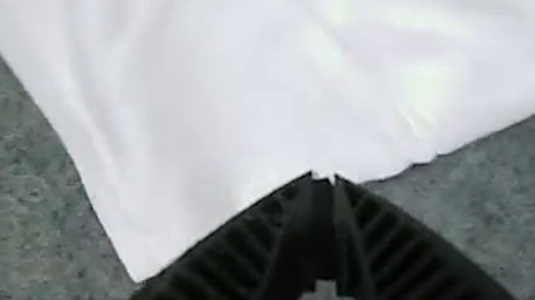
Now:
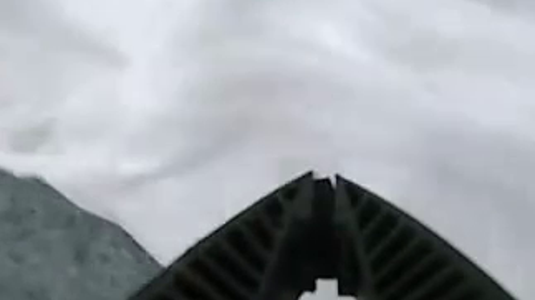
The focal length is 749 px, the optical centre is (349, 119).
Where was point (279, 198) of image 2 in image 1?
on the gripper
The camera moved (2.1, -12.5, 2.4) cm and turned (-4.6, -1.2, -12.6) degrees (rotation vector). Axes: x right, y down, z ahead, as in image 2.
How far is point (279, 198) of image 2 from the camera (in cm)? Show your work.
In image 1: it moves with the camera, so can't triangulate
Depth by eye ≈ 12.5 cm
